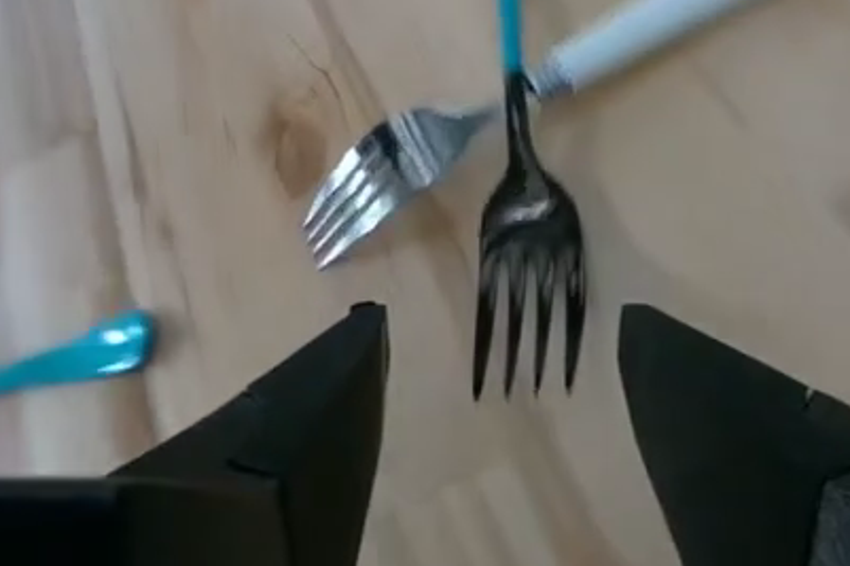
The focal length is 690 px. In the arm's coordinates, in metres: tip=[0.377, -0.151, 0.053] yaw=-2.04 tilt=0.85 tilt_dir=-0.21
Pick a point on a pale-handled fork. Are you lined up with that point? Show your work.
Pale-handled fork: at (399, 160)
Going straight down, the gripper lands at: (567, 408)
Offset right in the picture ≈ -0.037 m
Offset up in the picture ≈ 0.064 m
Picture right, in the arm's axes = (cos(yaw), sin(yaw)) = (cos(-2.04), sin(-2.04)) = (-0.452, -0.892)
Picture up, in the arm's axes = (-sin(yaw), cos(yaw)) = (0.892, -0.452)
Move = offset right × picture right + offset up × picture up = -0.037 × (-0.452, -0.892) + 0.064 × (0.892, -0.452) = (0.074, 0.004) m
Target = tip + move = (0.377, -0.151) + (0.074, 0.004) = (0.451, -0.147) m
Length of the move = √(0.074² + 0.004²) = 0.074 m
Lined up (within 0.02 m)? 0.074 ≥ 0.02, so no
